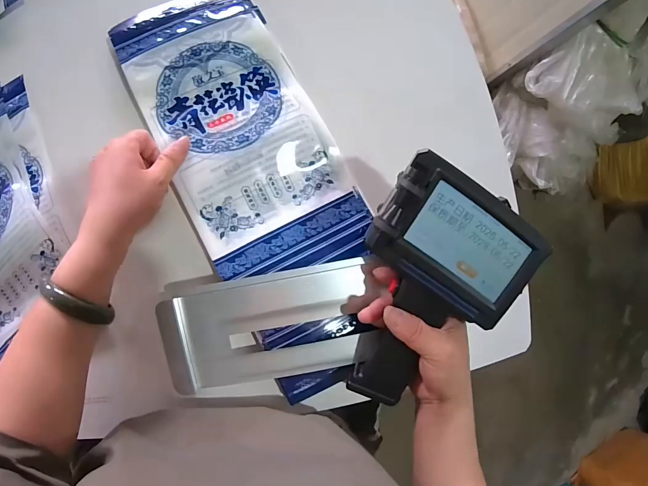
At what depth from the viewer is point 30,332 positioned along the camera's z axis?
0.212 meters

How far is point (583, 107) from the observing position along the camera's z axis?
757 mm

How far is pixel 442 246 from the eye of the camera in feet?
0.948

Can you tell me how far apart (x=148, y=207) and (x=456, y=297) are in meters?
0.260

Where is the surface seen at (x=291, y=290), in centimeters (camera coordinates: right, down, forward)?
(-2.9, 4.2, 33.9)

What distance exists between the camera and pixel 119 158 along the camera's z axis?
0.275 meters

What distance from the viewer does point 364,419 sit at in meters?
0.456

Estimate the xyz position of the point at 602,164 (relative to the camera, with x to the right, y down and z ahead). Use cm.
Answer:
(114.7, -32.8, 120.7)

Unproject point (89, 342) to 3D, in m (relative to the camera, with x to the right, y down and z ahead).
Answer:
(-0.185, 0.080, 0.252)

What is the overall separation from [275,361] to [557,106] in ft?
3.191

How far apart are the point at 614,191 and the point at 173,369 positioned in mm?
1609

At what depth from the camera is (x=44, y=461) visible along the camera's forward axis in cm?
19.4

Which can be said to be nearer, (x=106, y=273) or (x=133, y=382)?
(x=106, y=273)

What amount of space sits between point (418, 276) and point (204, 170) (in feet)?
0.687

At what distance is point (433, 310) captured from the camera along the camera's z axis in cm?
30.8

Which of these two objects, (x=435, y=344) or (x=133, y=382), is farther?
(x=133, y=382)

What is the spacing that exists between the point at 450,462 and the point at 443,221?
0.222 m

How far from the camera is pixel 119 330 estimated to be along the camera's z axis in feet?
1.074

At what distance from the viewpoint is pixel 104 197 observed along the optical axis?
0.848ft

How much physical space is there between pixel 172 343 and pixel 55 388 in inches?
4.48
